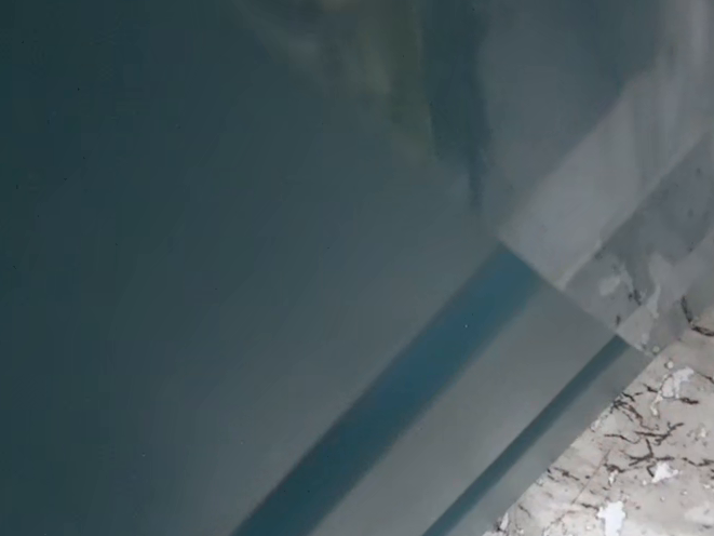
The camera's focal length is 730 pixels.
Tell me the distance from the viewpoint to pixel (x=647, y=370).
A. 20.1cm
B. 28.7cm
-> A
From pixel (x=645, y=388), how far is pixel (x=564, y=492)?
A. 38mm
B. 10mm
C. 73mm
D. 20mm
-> A
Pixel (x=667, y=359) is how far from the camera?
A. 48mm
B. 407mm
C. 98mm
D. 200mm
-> D
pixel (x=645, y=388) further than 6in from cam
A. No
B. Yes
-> B
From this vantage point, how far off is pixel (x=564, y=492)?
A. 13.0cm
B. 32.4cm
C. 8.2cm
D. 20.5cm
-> D
